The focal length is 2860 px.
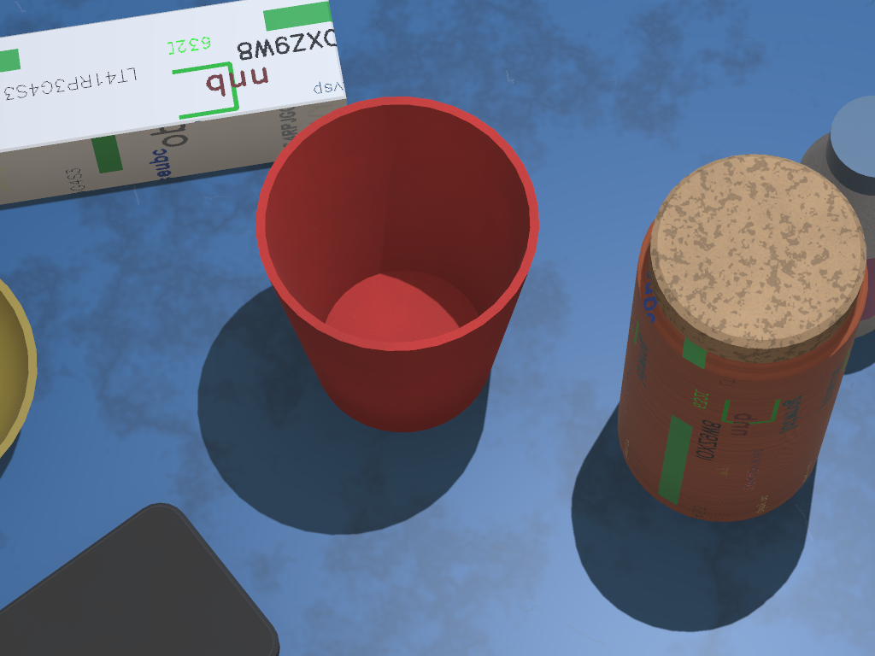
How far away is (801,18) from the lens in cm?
107.4

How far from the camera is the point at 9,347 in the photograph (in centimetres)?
100.7

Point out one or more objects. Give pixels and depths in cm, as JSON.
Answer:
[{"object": "cup", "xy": [398, 254], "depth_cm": 102.0}]

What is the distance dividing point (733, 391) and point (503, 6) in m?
0.250

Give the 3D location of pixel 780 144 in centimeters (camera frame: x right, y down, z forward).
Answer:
(12.6, -6.7, 105.3)

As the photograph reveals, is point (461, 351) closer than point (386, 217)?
Yes

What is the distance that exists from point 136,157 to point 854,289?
0.291 meters

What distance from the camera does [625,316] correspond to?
102.5cm

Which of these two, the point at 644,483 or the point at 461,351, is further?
the point at 644,483

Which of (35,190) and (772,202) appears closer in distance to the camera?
(772,202)

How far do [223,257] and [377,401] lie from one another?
0.331 ft

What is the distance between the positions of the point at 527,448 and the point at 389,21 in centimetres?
17.9

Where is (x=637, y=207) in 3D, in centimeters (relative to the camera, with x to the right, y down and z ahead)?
(7.3, -4.4, 104.3)

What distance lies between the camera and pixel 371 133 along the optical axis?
37.62 inches

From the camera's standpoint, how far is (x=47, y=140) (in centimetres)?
101.0

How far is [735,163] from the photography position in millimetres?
881

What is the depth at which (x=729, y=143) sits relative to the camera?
1.053 metres

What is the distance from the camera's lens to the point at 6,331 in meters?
1.008
